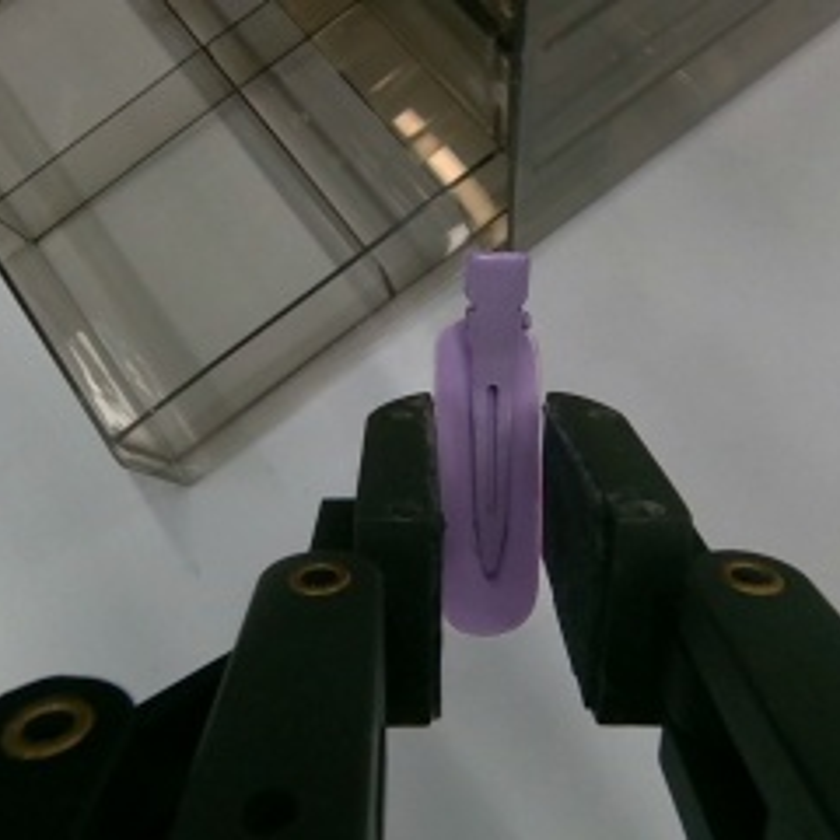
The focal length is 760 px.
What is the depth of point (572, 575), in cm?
8.6
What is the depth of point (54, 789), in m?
0.05
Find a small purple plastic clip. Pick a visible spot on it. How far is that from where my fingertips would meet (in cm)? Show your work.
Where the fingertips would meet: pixel (489, 463), depth ≈ 11.2 cm
Small purple plastic clip: pixel (484, 344), depth ≈ 9.5 cm
Ahead = object depth - fingertip depth = 9.5 - 11.2 = -1.7 cm
Right of the fingertips ≈ -0.2 cm
Down from the fingertips ≈ -1.6 cm
Distance = √(ahead² + right² + down²) = √((-1.7)² + (-0.2)² + (-1.6)²) = 2.3 cm
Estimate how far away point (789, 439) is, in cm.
16.5
